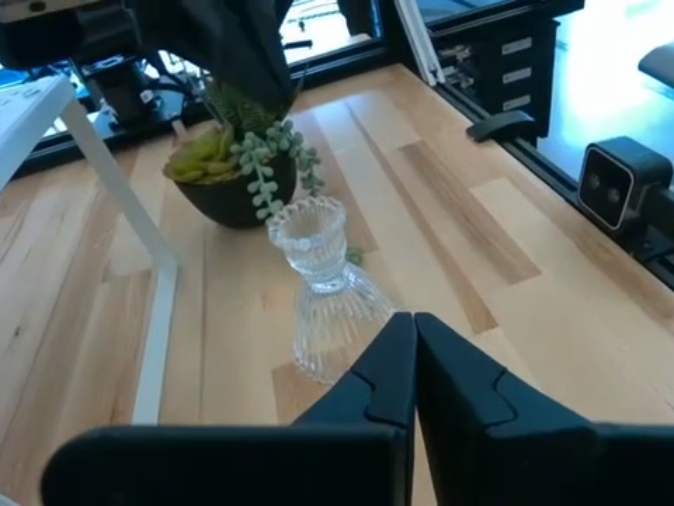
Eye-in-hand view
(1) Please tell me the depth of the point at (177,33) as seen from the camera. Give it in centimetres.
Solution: Approximately 21.2 cm.
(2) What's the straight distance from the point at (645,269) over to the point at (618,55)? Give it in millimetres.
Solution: Approximately 2830 mm.
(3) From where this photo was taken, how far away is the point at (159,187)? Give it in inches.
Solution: Approximately 20.2 in.
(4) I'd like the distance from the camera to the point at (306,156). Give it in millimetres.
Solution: Approximately 374 mm.
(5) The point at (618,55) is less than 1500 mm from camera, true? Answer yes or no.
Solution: No.
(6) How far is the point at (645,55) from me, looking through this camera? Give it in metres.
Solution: Approximately 0.613 m.
